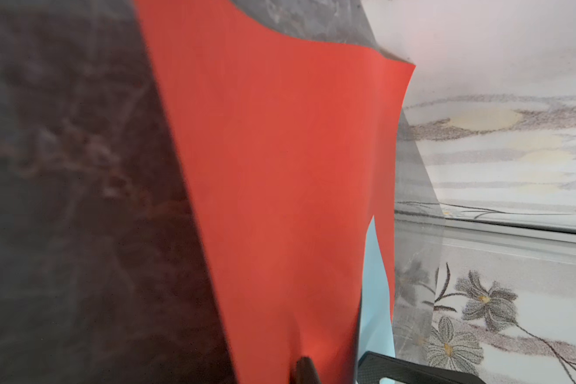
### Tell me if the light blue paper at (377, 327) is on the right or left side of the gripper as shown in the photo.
Right.

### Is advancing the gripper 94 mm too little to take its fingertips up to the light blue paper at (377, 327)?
No.

